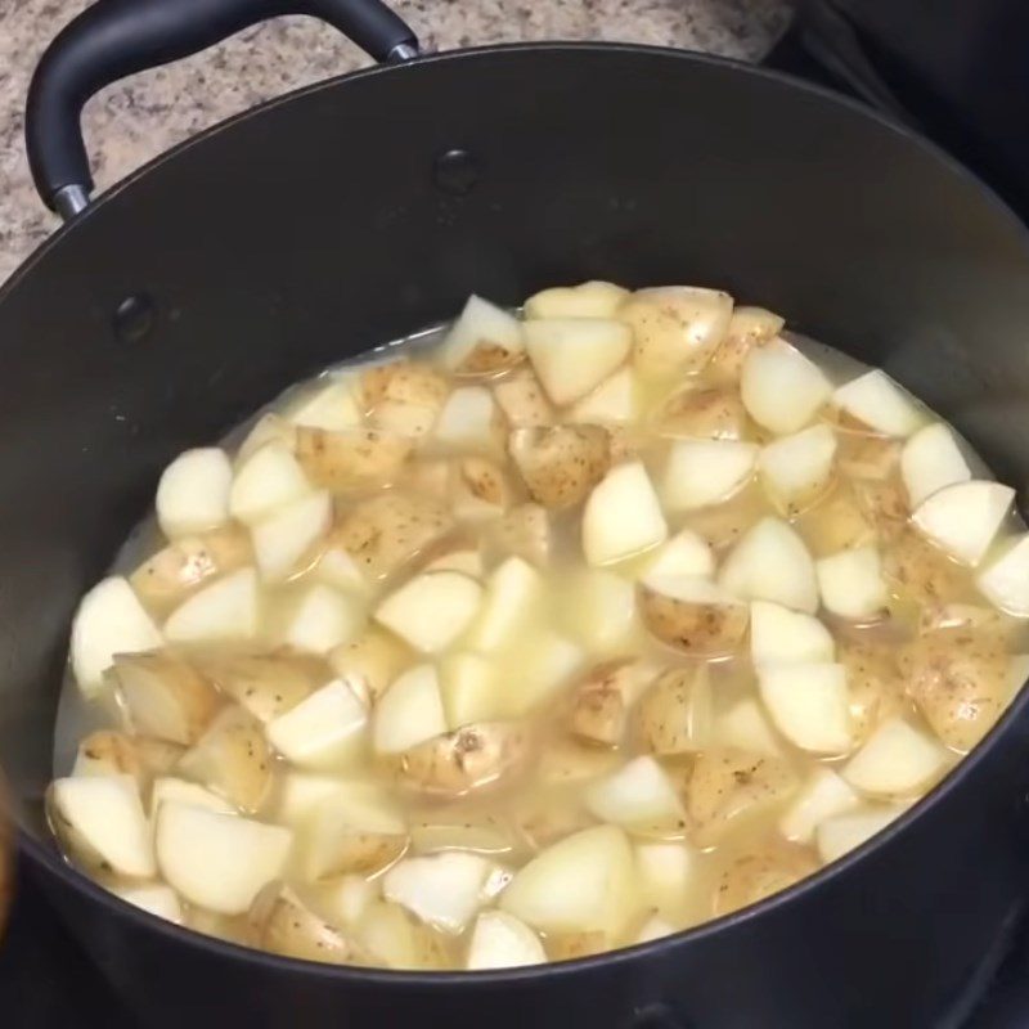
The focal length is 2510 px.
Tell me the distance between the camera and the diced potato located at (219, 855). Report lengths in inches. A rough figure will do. 27
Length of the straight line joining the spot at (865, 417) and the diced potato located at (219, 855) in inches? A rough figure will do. 10
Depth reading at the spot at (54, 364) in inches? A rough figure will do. 29
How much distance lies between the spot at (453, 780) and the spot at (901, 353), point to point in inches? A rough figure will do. 8
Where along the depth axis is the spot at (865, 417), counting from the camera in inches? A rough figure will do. 31
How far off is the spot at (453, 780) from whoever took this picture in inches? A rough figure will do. 27
